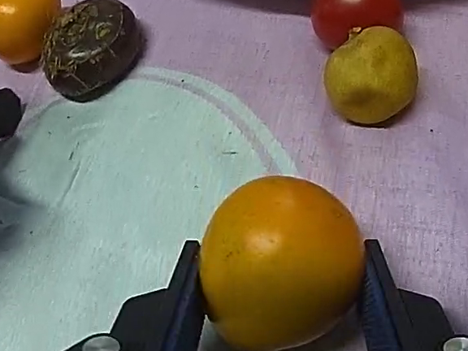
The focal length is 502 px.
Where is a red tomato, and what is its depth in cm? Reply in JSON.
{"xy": [357, 7], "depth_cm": 15.4}
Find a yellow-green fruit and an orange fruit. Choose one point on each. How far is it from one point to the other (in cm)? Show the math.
Yellow-green fruit: at (369, 74), depth ~ 13.8 cm
Orange fruit: at (282, 260), depth ~ 9.8 cm
Offset across the image ~ 4.8 cm
Depth offset = 13.8 - 9.8 = 4.0 cm
Total distance = sqrt(offset across the image**2 + depth offset**2) = sqrt(4.8**2 + 4.0**2) = 6.2 cm
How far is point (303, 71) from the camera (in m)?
0.169
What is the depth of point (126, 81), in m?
0.183
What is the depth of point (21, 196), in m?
0.160
